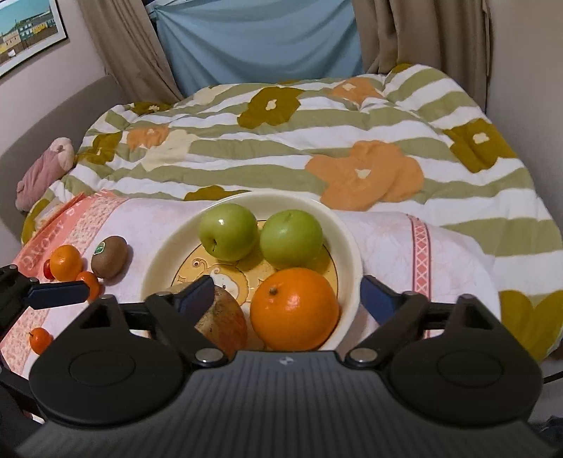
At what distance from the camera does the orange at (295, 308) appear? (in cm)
15.1 centimetres

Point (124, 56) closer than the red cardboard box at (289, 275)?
no red cardboard box visible

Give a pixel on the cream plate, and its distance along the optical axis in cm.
(348, 247), 20.5 centimetres

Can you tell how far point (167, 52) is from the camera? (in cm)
131.0 centimetres

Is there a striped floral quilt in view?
yes

